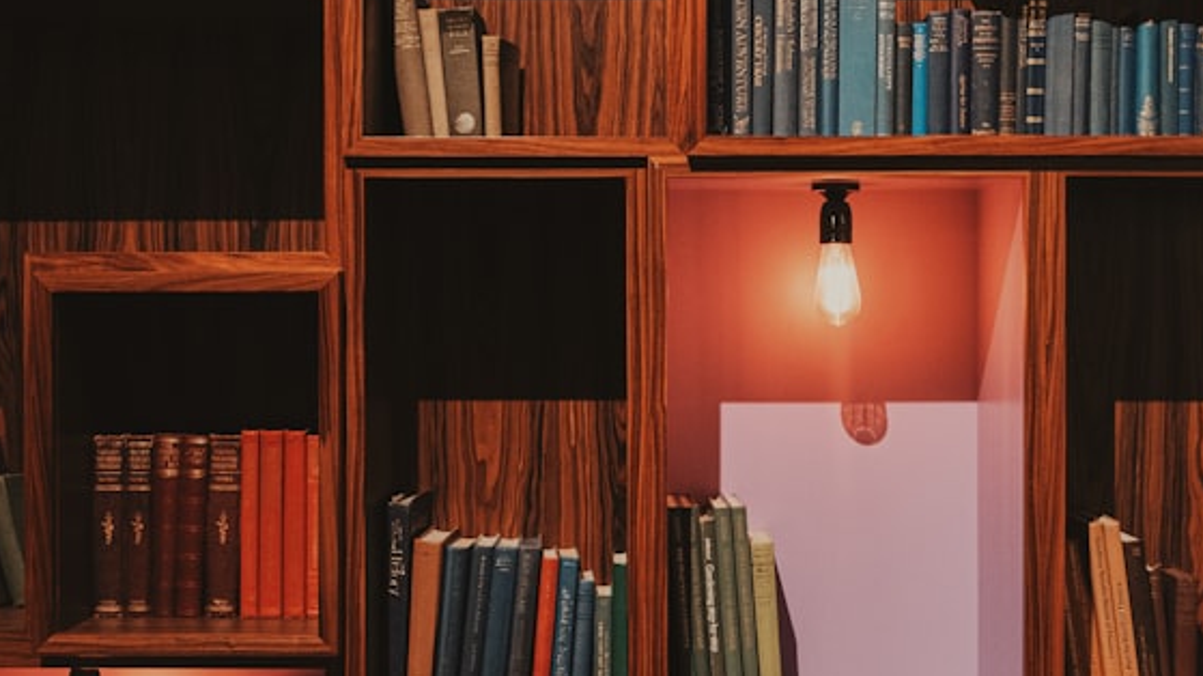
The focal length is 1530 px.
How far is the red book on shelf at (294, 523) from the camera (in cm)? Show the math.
Edge pixels: (296, 431), (294, 617)
True span ≈ 25.6 cm
Span in the image = √((296 - 294)² + (617 - 431)²) = 186 px
Distance from the camera = focal length · true span / span in the image = 1530 · 25.6 / 186 = 210.6 cm
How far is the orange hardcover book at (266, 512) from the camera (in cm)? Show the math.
Edge pixels: (266, 430), (260, 617)
True span ≈ 25.8 cm
Span in the image = √((266 - 260)² + (617 - 430)²) = 187 px
Distance from the camera = focal length · true span / span in the image = 1530 · 25.8 / 187 = 211.1 cm
